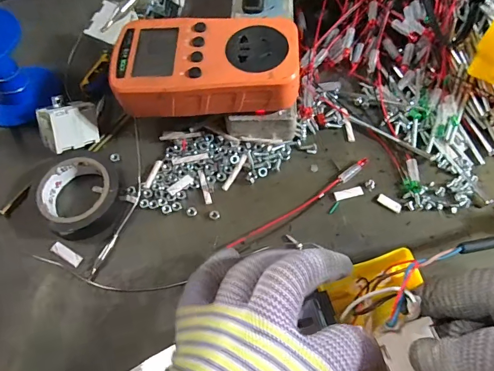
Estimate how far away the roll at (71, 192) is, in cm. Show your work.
Edges: (76, 150), (76, 240)
Actual size ~ 6.4 cm
Size in pixels = 240 - 150 = 90 px
Focal length ~ 360 px
Depth = focal length * actual size / size in pixels = 360 * 6.4 / 90 = 25.6 cm
